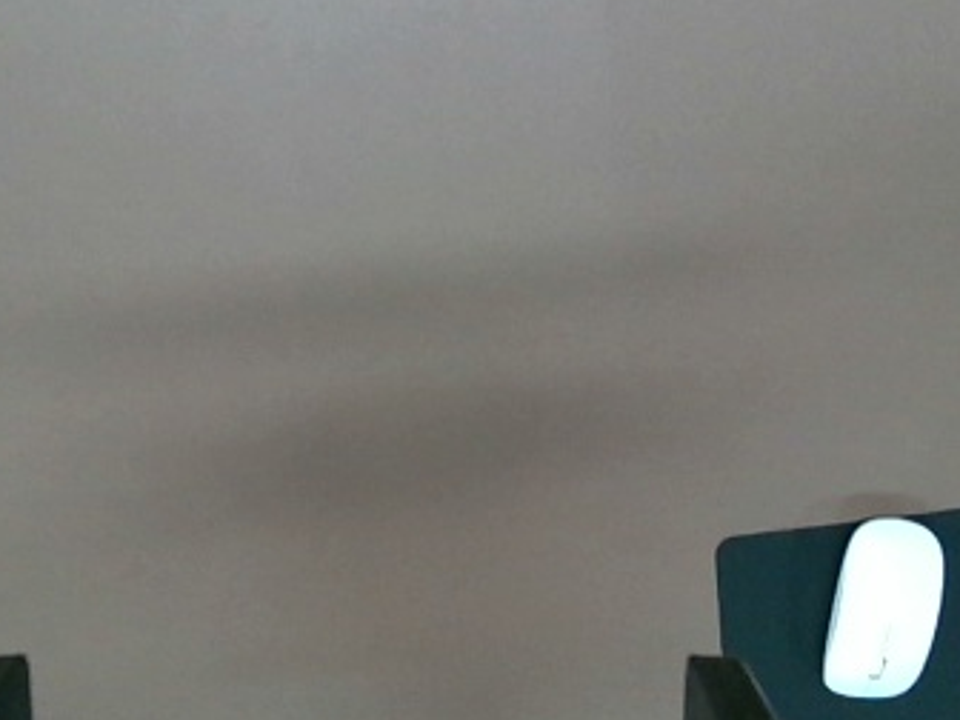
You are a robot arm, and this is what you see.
At full length, the mouse measures close to 0.11 metres.
The real-world width of the mouse is close to 0.06 metres.
The camera is separated from the mouse by 0.63 metres.
